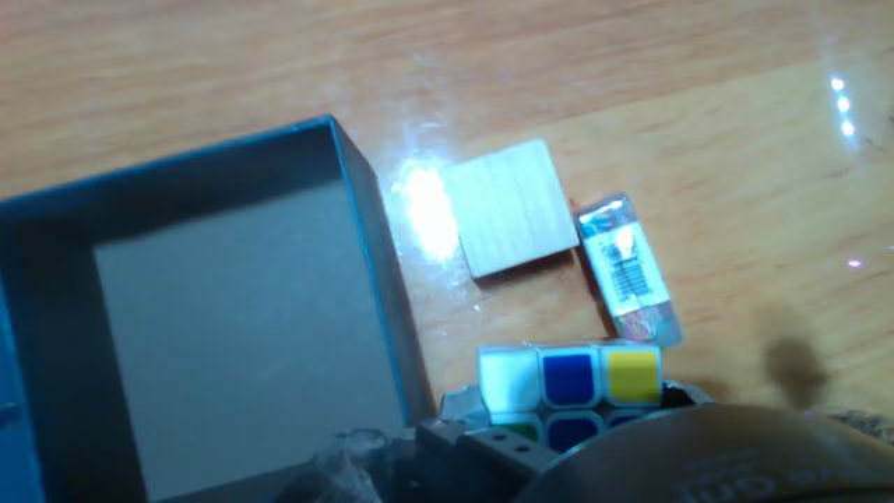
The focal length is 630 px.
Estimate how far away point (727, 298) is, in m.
0.315
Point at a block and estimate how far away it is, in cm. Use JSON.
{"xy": [504, 189], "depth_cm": 27.1}
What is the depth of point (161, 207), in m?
0.305
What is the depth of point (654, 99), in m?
0.323
